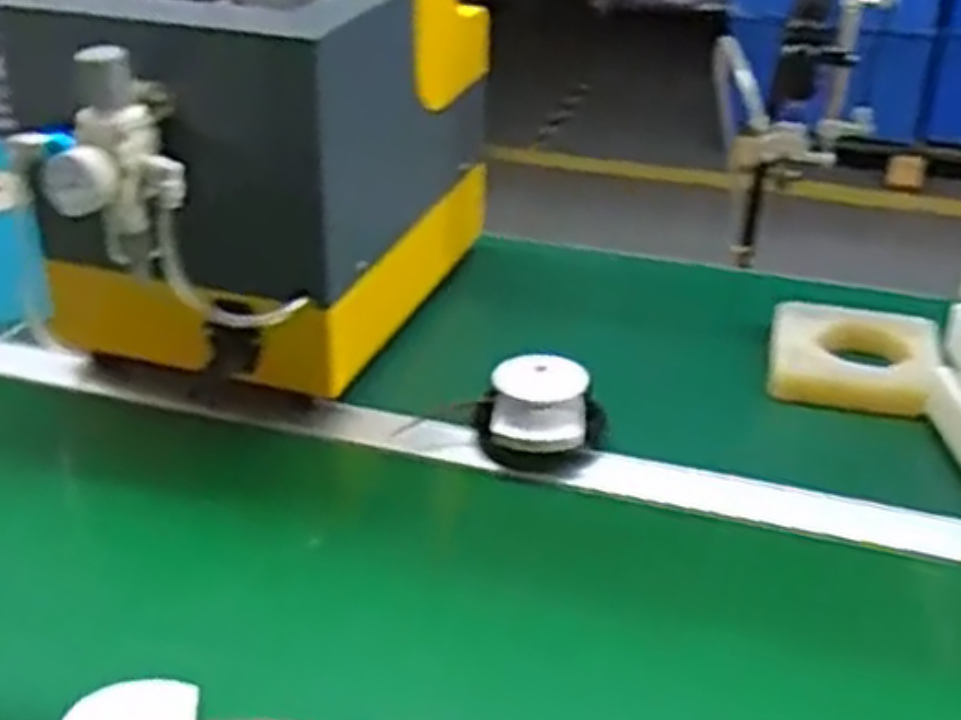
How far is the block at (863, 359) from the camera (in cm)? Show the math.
Edge pixels: (767, 342), (939, 364)
Physical size ≈ 13.7 cm
Size in the image = √((939 - 767)² + (364 - 342)²) = 173 px
Focal length ≈ 1180 px
Depth = focal length · physical size / size in the image = 1180 · 13.7 / 173 = 93.4 cm
